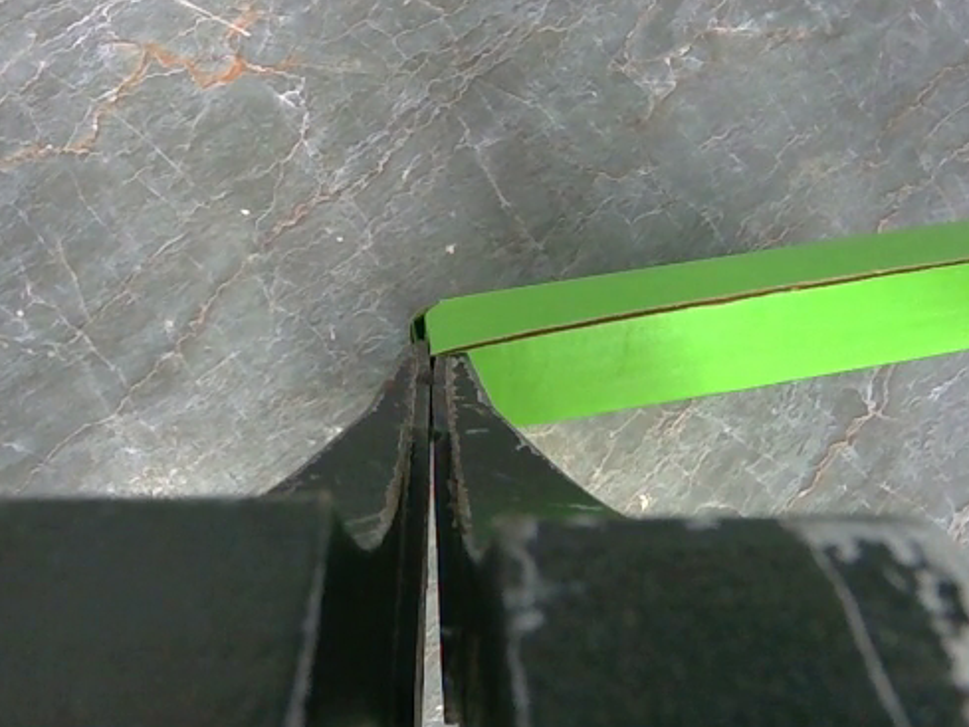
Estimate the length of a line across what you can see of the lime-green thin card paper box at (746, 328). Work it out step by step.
Actual size ≈ 2.8 cm
Edge pixels: (735, 256), (755, 387)
Apparent size = √((755 - 735)² + (387 - 256)²) = 133 px
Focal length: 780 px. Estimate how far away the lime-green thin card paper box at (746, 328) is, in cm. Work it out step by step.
Depth = focal length × actual size / apparent size = 780 × 2.8 / 133 = 16.4 cm
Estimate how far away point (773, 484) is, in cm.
24.1
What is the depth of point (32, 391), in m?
0.214
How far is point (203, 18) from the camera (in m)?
0.241
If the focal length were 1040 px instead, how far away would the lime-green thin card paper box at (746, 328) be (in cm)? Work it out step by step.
Depth = focal length × actual size / apparent size = 1040 × 2.8 / 133 = 21.9 cm
